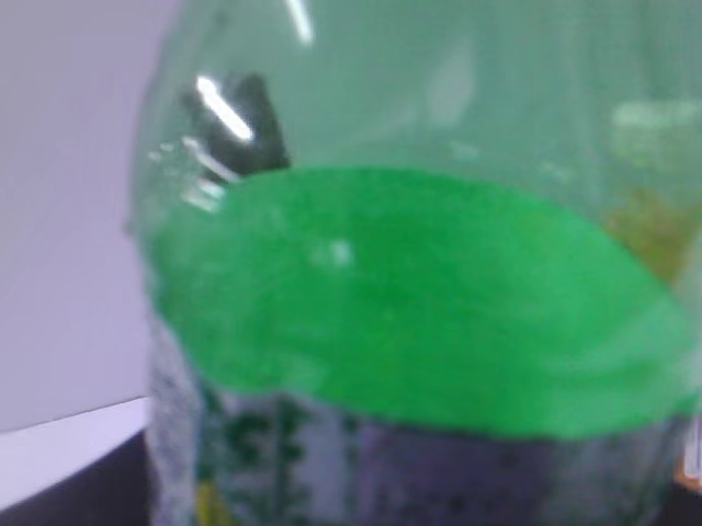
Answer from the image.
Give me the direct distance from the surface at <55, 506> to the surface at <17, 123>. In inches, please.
It comes to 14.3 inches.
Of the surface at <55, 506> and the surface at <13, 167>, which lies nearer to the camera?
The surface at <55, 506>.
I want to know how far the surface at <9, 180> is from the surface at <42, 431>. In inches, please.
I get 7.3 inches.
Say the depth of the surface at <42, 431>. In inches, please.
It's 15.9 inches away.
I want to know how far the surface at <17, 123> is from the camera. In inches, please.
The surface at <17, 123> sits about 13.9 inches away.
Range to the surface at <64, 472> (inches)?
That's 14.3 inches.
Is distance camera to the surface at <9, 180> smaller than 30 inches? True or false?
True.
